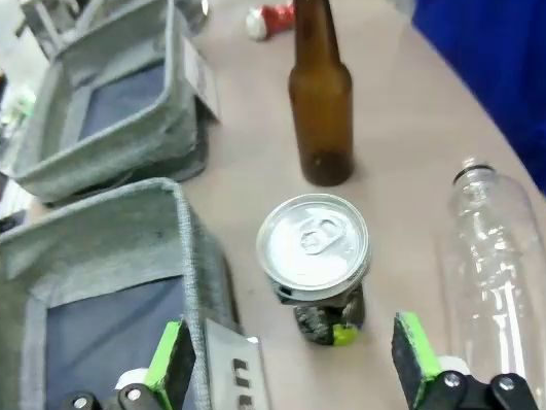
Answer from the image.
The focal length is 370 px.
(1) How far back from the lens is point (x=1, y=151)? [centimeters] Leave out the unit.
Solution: 77
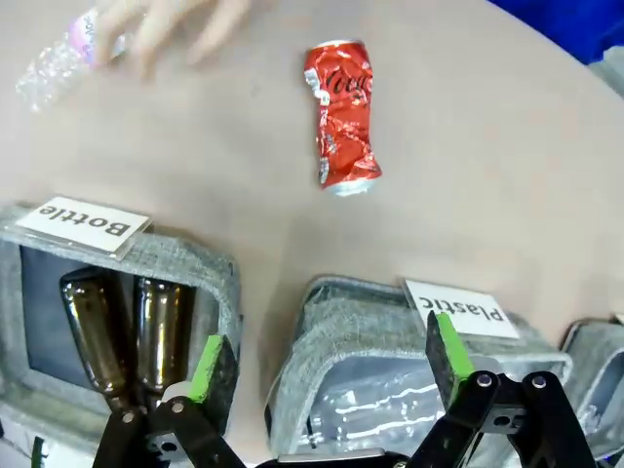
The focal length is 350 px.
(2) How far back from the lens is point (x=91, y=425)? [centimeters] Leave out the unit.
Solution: 30
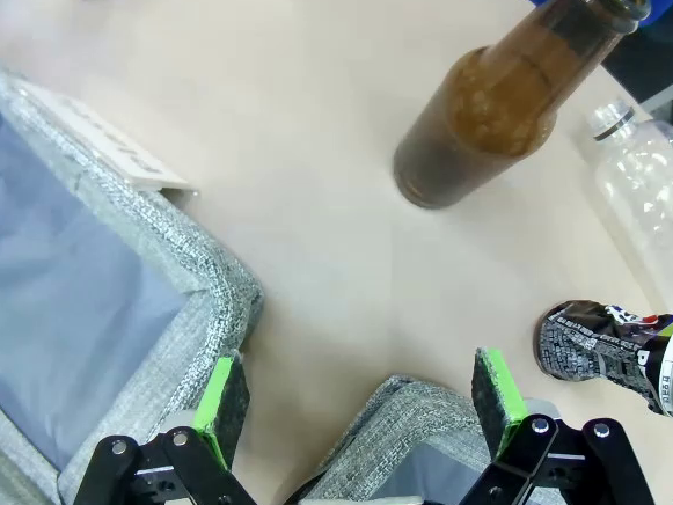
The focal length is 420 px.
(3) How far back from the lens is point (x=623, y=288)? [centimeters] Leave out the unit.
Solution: 28
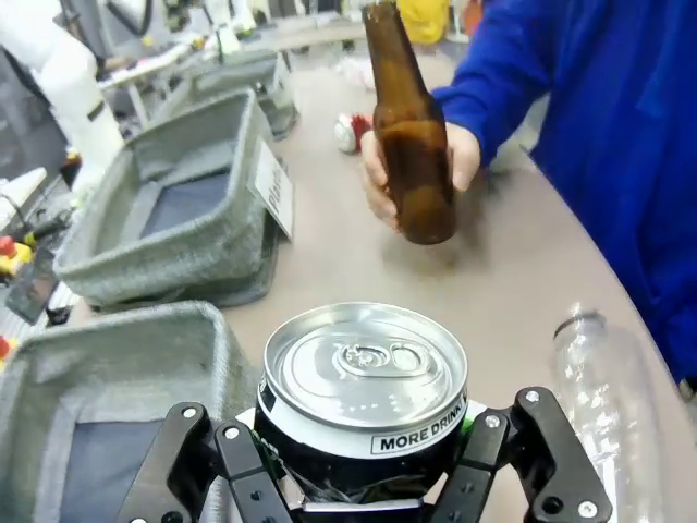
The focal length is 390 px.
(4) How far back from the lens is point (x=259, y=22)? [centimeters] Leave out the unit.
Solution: 270
